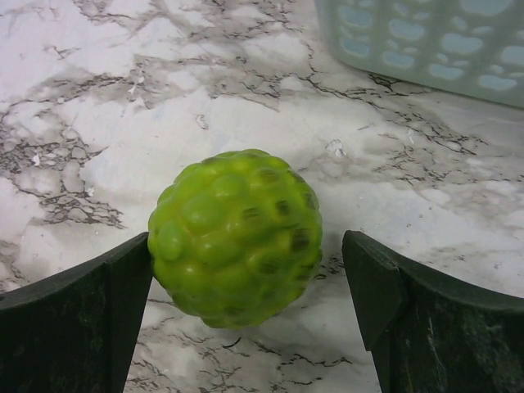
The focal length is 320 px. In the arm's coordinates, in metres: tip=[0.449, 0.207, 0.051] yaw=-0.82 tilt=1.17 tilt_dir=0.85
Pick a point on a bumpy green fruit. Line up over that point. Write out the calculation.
Bumpy green fruit: at (235, 227)
Going straight down, the gripper lands at: (248, 237)
Gap right in the picture ~ 0.006 m (measured in the arm's xy plane; from this camera angle, the point appears left of the landing spot)
Gap up in the picture ~ -0.003 m
Picture right, in the arm's axes = (cos(yaw), sin(yaw)) = (cos(-0.82), sin(-0.82)) = (0.682, -0.731)
Picture up, in the arm's axes = (-sin(yaw), cos(yaw)) = (0.731, 0.682)
Move = gap right * picture right + gap up * picture up = 0.006 * (0.682, -0.731) + (-0.003) * (0.731, 0.682) = (0.002, -0.006) m
Goal = tip + move = (0.449, 0.207) + (0.002, -0.006) = (0.451, 0.201) m
Distance to move = sqrt(0.002**2 + (-0.006)**2) = 0.006 m
Lined up before the move (within 0.02 m)? 0.006 < 0.02, so yes
